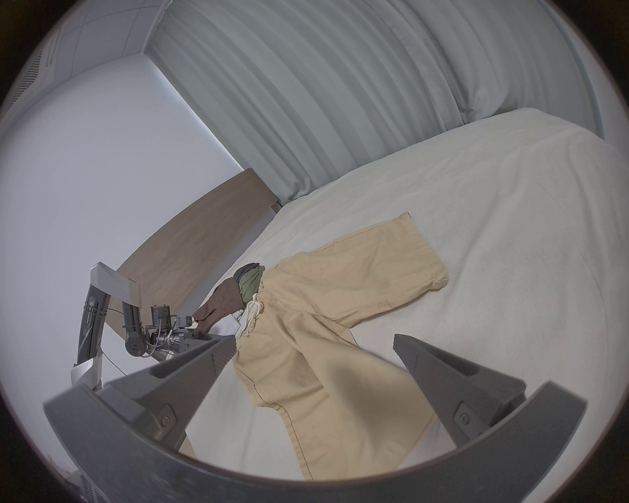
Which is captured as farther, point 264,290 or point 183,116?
point 183,116

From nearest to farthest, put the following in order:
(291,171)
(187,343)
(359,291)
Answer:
1. (359,291)
2. (187,343)
3. (291,171)

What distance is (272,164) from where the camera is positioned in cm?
126.4

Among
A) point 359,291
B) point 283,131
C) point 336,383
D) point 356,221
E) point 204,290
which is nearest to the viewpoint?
point 336,383

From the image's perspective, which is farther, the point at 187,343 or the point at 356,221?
the point at 356,221

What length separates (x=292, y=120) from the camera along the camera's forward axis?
3.298 feet

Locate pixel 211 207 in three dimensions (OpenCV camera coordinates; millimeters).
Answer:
(-716, -311, 1063)

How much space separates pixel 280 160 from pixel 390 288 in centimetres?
131.1

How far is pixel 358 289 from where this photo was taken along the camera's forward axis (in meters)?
0.267

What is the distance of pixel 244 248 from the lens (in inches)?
47.12

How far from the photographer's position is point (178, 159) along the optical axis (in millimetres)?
968

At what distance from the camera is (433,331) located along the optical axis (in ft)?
0.552

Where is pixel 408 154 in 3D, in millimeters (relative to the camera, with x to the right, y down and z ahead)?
(484, -500, 729)

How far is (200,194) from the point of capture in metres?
1.080

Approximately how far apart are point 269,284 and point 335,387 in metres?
0.317

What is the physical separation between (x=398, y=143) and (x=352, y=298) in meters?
1.049

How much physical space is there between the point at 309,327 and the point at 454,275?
0.237 metres

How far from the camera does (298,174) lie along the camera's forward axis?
1296 millimetres

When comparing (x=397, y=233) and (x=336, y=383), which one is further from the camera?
(x=397, y=233)

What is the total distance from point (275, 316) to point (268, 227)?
0.974 m

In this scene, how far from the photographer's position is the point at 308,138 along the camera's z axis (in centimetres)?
106.0

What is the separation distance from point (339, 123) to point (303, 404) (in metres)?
1.270

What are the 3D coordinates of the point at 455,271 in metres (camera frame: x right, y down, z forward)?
(0.203, 0.028, 0.199)
